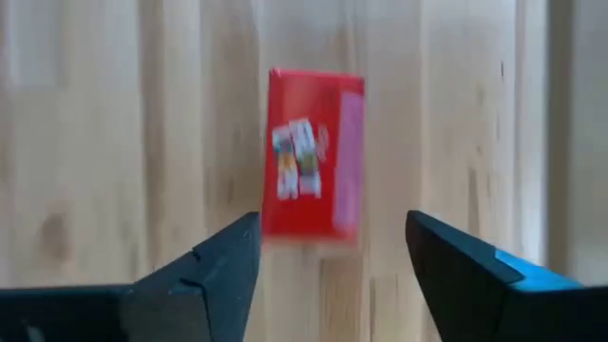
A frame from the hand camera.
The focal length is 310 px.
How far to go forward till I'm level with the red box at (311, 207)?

1.1 centimeters forward.

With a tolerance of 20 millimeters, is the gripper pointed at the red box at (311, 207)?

yes

